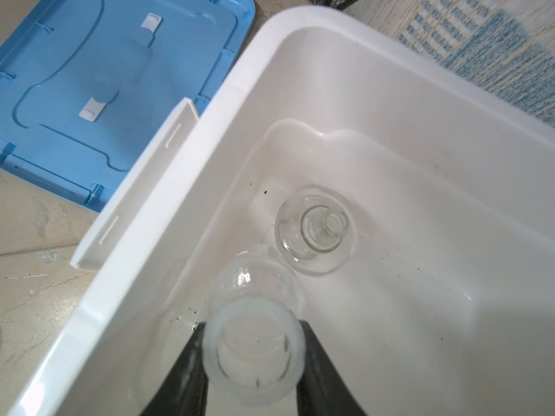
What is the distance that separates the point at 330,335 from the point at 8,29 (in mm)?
518

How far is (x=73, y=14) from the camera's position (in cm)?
27.6

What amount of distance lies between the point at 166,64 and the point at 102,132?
0.113 metres

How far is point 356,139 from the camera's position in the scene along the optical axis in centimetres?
17.5

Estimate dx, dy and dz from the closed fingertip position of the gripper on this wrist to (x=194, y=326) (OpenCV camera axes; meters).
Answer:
(-0.074, 0.063, 0.136)

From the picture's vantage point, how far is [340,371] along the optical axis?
24.5 cm

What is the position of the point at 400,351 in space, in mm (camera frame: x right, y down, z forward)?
(126, 140, 261)

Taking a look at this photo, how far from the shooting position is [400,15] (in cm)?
33.3

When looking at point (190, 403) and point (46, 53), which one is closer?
point (190, 403)

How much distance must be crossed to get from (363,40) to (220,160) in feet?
0.306

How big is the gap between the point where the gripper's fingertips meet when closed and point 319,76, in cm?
14.2

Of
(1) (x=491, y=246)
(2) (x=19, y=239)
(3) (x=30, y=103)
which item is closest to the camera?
(1) (x=491, y=246)

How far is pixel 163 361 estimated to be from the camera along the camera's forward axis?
0.718ft

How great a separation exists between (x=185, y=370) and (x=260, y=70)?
0.378 ft

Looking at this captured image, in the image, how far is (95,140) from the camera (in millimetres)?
246

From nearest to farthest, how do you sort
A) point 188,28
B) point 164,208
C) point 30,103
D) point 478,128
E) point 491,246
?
point 164,208, point 478,128, point 491,246, point 30,103, point 188,28

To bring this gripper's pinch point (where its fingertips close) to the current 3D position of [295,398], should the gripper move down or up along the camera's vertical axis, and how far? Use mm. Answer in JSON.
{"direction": "down", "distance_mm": 122}

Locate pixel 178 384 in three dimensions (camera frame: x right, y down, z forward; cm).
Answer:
(-2.7, 4.5, 6.2)

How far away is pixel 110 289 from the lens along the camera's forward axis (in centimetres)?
7.7

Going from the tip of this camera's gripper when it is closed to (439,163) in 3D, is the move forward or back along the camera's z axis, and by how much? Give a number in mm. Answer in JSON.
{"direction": "forward", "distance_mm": 61}

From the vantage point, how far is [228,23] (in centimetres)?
31.6

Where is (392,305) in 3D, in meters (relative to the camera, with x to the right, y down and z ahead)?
(0.123, 0.099, 0.271)

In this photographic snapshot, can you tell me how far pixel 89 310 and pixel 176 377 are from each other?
3.9 cm

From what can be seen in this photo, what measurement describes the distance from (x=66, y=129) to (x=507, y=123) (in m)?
0.373

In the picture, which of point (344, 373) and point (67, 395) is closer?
point (67, 395)

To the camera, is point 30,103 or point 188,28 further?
point 188,28

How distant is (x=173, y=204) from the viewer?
0.290 feet
